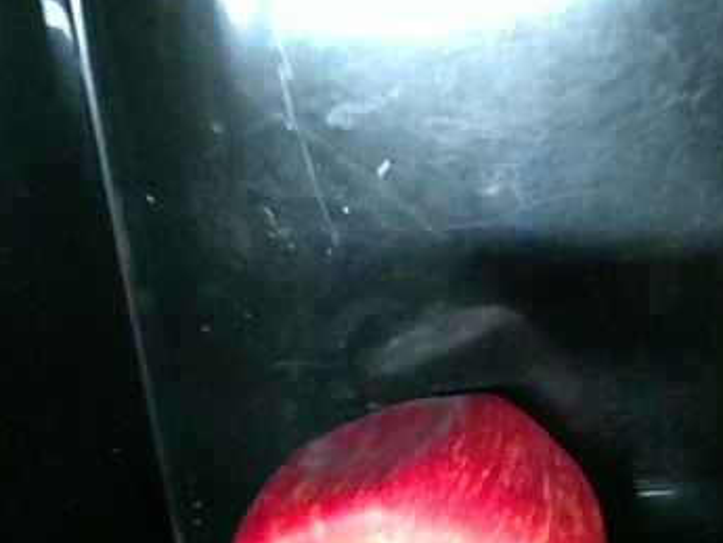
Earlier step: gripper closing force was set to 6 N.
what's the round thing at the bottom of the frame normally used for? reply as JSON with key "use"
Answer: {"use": "eating"}
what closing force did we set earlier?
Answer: The closing force was set to 6 N.
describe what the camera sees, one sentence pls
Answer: A red apple, partly cut off by the bottom edge, sits on a dark, shiny, scratched surface with a bright glare at the top.
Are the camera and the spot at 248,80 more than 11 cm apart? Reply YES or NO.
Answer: YES
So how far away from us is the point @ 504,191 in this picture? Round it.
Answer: 17 cm
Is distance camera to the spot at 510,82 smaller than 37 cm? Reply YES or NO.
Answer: YES
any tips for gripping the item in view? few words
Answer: Grip gently to avoid bruising.
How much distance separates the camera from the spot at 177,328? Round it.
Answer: 19 cm
